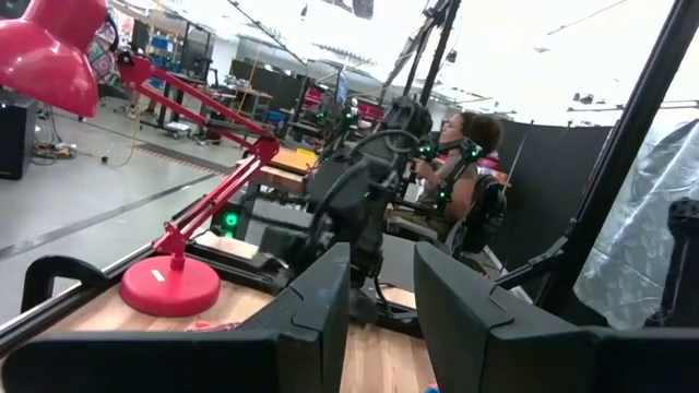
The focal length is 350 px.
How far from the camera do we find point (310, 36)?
5079 millimetres

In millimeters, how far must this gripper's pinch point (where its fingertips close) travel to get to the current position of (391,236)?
1617

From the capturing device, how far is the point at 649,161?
7.614 ft

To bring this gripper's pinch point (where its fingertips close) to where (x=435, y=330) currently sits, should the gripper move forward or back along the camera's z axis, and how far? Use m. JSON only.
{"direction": "back", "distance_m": 0.024}

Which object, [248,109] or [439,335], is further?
[248,109]

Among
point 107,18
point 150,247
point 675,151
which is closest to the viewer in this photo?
point 107,18

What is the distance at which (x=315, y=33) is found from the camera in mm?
5059

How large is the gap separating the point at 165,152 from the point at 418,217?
168.47 inches

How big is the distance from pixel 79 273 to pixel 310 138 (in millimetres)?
2764

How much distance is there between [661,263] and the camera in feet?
6.60

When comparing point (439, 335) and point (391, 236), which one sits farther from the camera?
point (391, 236)

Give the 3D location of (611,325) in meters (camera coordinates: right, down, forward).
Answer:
(1.669, 0.814, 2.250)

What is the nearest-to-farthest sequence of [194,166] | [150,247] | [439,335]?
[439,335], [150,247], [194,166]

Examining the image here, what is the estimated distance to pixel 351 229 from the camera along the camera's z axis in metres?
0.41

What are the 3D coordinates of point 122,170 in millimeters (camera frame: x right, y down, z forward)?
(-2450, -306, 3753)

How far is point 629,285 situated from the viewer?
2.19 metres

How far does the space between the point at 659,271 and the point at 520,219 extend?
1834 mm

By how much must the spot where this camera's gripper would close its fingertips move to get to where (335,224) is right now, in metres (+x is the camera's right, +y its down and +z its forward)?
(-0.028, 0.009, 0.286)

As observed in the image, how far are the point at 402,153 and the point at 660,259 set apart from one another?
2.32 meters

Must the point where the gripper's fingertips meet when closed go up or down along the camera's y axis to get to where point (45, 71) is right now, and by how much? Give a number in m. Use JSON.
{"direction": "up", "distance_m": 0.147}

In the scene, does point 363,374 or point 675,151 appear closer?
point 363,374

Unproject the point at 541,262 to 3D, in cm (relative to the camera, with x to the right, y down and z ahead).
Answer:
(34.0, 11.3, 63.1)

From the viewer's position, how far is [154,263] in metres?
0.60

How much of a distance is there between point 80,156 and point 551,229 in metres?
4.90

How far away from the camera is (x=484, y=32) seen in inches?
180.97

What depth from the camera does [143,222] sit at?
2.77 metres

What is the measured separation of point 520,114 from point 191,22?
15.410 feet
